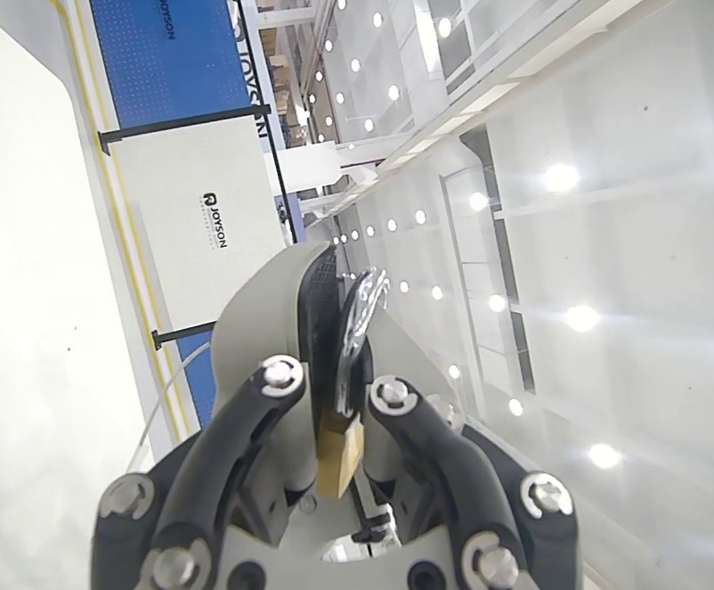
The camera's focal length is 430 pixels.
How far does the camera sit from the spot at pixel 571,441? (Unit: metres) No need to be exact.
Approximately 9.45 m
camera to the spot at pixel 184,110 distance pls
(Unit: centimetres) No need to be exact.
Approximately 290 cm
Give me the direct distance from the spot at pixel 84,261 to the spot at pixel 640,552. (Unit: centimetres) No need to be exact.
Approximately 1148 cm
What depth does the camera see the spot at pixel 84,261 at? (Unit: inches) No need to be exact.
Approximately 20 in
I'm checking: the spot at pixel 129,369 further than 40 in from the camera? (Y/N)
N
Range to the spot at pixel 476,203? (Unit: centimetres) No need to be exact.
Approximately 980 cm
